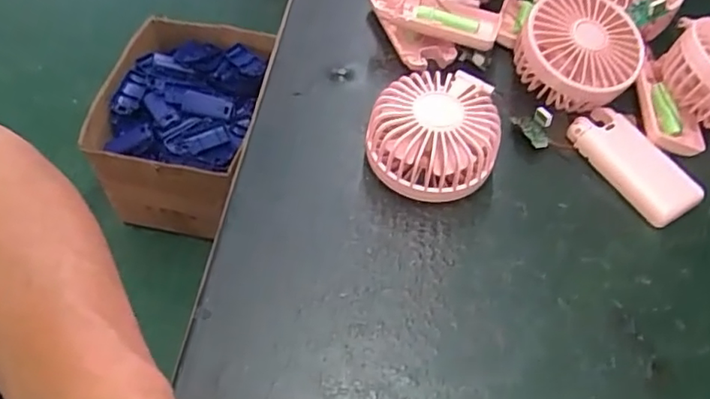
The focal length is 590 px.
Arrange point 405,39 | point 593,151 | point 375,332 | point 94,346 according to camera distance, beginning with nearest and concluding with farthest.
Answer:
point 94,346
point 375,332
point 593,151
point 405,39

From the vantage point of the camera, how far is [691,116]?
434mm

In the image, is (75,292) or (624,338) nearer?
(75,292)

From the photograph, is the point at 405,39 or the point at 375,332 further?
the point at 405,39

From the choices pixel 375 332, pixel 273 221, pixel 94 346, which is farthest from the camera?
pixel 273 221

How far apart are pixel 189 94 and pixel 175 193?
0.199 meters

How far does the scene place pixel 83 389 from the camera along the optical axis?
0.809 ft

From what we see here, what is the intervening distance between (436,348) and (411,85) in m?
0.174

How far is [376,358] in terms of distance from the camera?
0.338m

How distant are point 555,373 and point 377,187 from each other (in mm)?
160

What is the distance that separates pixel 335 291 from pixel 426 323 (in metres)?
0.058

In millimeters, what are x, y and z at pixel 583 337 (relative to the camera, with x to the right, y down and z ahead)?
(135, 81, 351)

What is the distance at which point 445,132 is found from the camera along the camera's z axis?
381 millimetres

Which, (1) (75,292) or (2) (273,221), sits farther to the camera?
(2) (273,221)

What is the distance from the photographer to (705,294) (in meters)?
0.374

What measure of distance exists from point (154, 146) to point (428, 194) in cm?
81.0

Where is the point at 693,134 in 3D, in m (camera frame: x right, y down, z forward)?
(0.247, -0.047, 0.434)

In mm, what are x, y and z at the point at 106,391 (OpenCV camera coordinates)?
(-104, 80, 248)

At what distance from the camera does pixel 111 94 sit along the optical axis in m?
1.148

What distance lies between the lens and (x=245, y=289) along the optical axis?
35.9cm

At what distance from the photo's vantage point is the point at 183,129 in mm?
1085

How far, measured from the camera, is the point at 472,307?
0.357 metres

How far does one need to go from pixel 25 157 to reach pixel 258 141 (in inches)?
5.97
